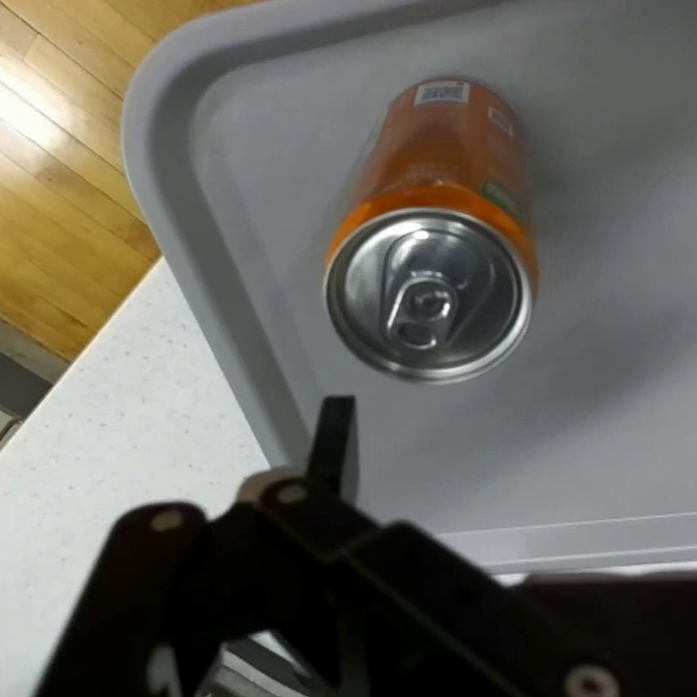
Determine the physical width of the can seen at (432, 262). A rough figure will do.

5 centimetres.

Estimate how far from the lens the can seen at (432, 262) is. A rough figure will do.

18 centimetres.

